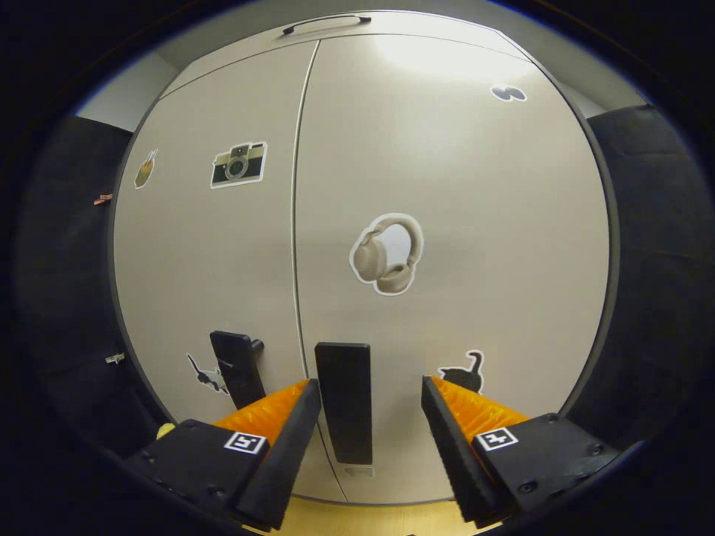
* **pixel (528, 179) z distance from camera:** 12.6 cm.
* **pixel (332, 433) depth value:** 14.4 cm.
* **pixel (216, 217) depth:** 15.1 cm.
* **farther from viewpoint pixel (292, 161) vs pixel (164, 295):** Pixel (164, 295).
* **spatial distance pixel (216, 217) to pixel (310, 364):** 14.2 cm.
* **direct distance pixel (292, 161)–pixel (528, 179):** 16.7 cm.
